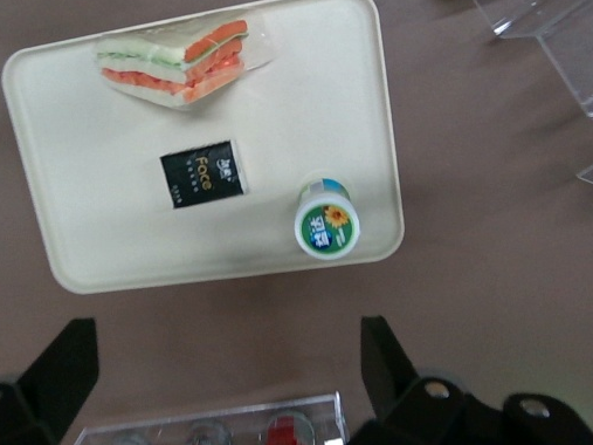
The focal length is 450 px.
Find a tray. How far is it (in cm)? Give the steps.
Pixel: (307, 117)
Endpoints: (30, 185), (389, 117)
Size in pixels = sqrt((389 - 30)^2 + (185 - 117)^2) = 365 px
Actual size ≈ 38.2 cm
Distance from the camera = focal length * actual size / size in pixels = 450 * 38.2 / 365 = 47.1 cm
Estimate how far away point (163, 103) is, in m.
0.38
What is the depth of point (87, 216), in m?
0.48
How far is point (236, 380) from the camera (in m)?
0.51
